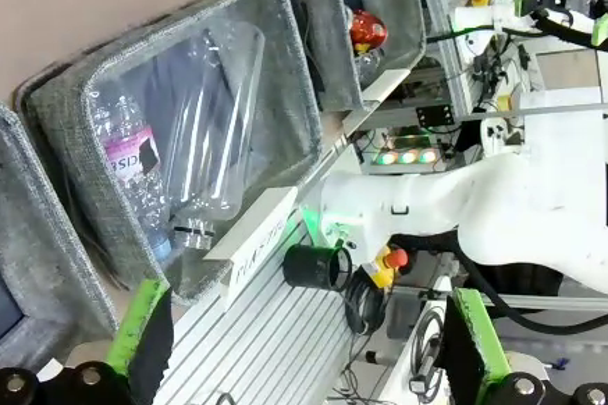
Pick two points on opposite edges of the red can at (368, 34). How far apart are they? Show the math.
True size ≈ 6.7 cm
Edge pixels: (362, 10), (373, 49)
Apparent size = √((373 - 362)² + (49 - 10)²) = 41 px
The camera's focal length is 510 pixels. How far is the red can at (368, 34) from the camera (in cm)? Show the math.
Distance from the camera = focal length × true size / apparent size = 510 × 6.7 / 41 = 83.3 cm
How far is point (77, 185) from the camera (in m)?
0.382
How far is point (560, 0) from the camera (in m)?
0.487
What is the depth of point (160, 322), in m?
0.126
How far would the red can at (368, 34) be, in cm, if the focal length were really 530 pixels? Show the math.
Distance from the camera = focal length × true size / apparent size = 530 × 6.7 / 41 = 86.6 cm
